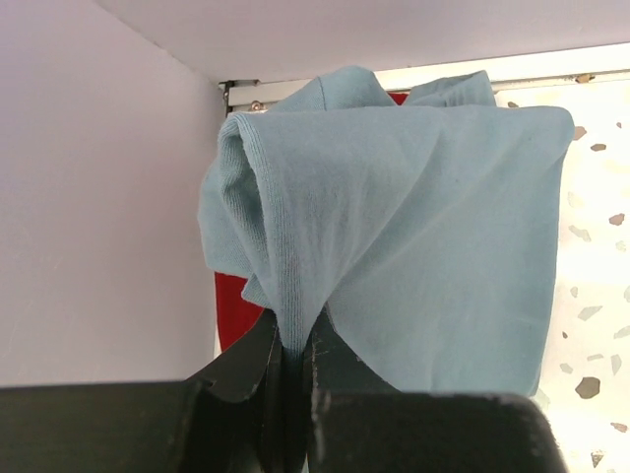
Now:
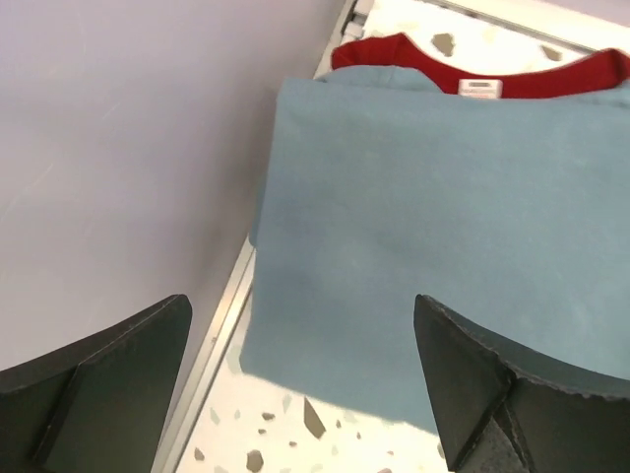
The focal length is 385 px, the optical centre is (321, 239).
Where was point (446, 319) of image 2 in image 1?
on the gripper
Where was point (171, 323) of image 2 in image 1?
on the gripper
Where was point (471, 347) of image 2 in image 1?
on the gripper
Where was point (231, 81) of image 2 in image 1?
[138, 216]
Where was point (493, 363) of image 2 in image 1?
on the gripper
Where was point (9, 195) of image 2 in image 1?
[9, 323]
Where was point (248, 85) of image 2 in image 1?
[154, 212]
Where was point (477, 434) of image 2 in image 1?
on the gripper
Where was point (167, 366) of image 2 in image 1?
on the gripper
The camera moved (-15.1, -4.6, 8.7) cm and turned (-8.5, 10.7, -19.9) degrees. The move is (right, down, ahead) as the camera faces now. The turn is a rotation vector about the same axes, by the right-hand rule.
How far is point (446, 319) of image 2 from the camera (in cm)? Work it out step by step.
Match in image 1: it moves with the camera, so can't triangulate
Depth ~ 11.3 cm
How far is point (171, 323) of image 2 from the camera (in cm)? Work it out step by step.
Match in image 1: it moves with the camera, so can't triangulate
Depth ~ 12.9 cm
